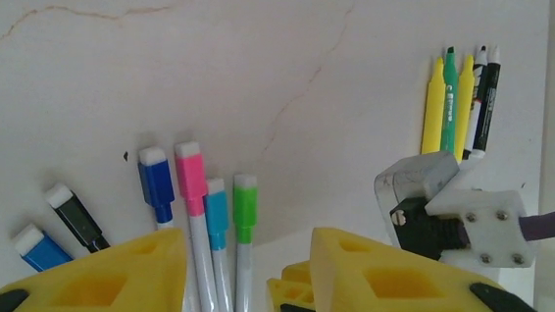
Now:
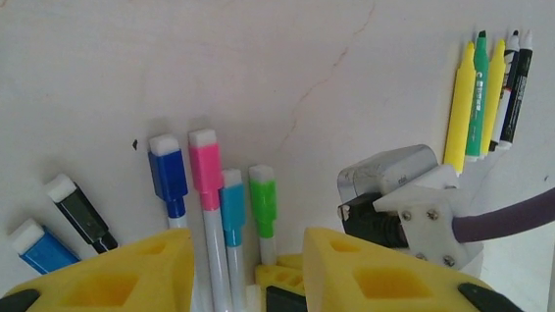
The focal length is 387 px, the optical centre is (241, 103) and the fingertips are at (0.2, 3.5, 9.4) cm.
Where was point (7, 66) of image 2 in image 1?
[11, 87]
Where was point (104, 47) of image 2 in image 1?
[97, 69]
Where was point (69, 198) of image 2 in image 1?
[66, 204]
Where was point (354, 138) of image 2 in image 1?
[331, 149]
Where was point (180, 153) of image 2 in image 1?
[167, 163]
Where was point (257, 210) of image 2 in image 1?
[239, 216]
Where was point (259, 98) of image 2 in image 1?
[239, 112]
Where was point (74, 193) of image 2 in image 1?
[70, 200]
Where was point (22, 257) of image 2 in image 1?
[23, 258]
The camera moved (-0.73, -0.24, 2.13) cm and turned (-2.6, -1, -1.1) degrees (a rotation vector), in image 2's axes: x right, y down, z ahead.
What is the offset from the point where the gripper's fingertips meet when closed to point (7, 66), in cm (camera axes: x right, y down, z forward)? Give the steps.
In image 1: (11, 87)
Lens distortion: small
With the camera's turn undone = (11, 87) rotated by (2.6, 1, 1.1) degrees = (20, 65)
Disparity in x = 20 - 7 = 13 px
Pixels from centre = 20 - 241 = -221 px
Depth = (focal length * move right - pixels from centre * move ahead) / disparity = (387 * (-0.73) - (-221) * 2.13) / 13 = (-282.51 - (-470.73)) / 13 = 188.22 / 13 = 14.5 cm
Right of the camera = (x - centre x) * depth / focal length = (7 - 241) * 14.5 / 387 = -8.8 cm
Down from the camera = (y - centre y) * depth / focal length = (66 - 103) * 14.5 / 387 = -1.4 cm
From the fingertips = (right, down, depth) - fingertips = (-8.8, -1.4, 14.5) - (0.2, 3.5, 9.4) = (-9.0, -4.9, 5.1) cm
Between the fingers? no
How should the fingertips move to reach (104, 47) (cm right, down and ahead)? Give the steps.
In image 1: (97, 69)
Lens distortion: small
With the camera's turn undone = (97, 69) rotated by (2.6, 1, 1.1) degrees = (105, 49)
Disparity in y = 49 - 47 = 2 px, too small to triangulate
Estimated depth ~ 16.9 cm
Right of the camera = (x - centre x) * depth / focal length = (104 - 241) * 16.9 / 387 = -6.0 cm
Down from the camera = (y - centre y) * depth / focal length = (47 - 103) * 16.9 / 387 = -2.4 cm
From the fingertips = (right, down, depth) - fingertips = (-6.0, -2.4, 16.9) - (0.2, 3.5, 9.4) = (-6.2, -5.9, 7.5) cm
Between the fingers? no
